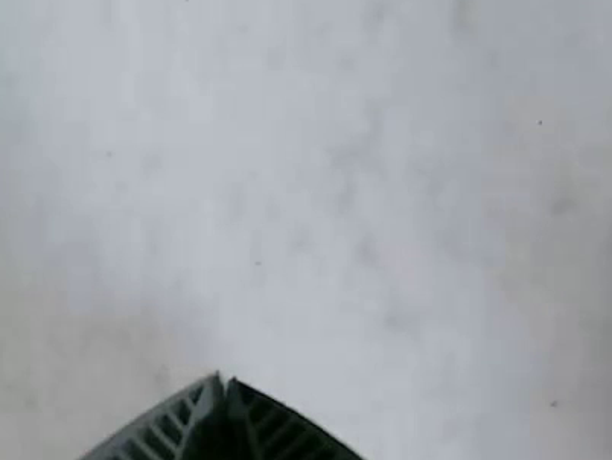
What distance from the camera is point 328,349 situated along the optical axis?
15.9 cm

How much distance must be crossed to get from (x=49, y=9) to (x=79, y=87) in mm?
25

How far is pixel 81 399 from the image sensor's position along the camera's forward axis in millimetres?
163

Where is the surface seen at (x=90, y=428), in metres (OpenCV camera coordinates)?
(-0.052, 0.048, 0.161)

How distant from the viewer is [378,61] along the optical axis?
17.3 centimetres

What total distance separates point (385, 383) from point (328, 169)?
53 mm

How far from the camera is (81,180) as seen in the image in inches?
6.92

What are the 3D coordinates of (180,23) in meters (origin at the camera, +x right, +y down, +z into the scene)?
(-0.033, -0.054, 0.182)

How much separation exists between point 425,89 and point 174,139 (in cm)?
6.3

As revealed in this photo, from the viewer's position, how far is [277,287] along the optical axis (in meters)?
0.164

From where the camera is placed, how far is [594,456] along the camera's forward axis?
148 mm

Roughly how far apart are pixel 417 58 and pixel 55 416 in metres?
0.124

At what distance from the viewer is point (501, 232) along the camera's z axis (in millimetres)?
160

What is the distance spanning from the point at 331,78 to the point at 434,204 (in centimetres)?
4.1

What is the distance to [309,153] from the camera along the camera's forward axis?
0.170 metres

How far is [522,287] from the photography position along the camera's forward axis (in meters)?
0.157

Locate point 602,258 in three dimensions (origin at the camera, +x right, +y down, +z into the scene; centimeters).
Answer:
(6.5, 0.6, 15.7)

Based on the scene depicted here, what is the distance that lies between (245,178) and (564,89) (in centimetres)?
7.7
